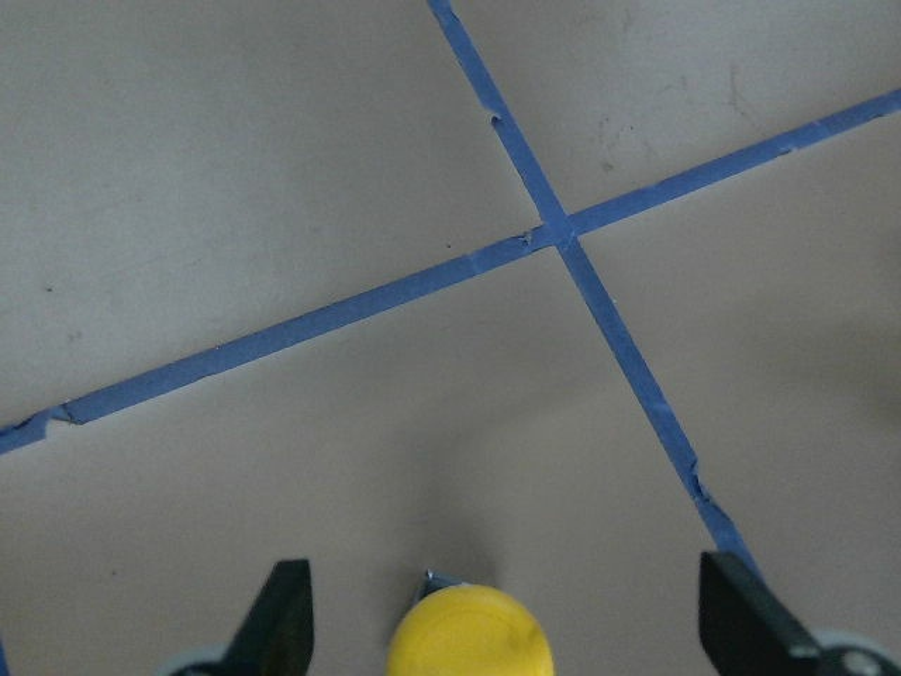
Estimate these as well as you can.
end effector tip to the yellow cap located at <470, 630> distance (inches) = 0.6
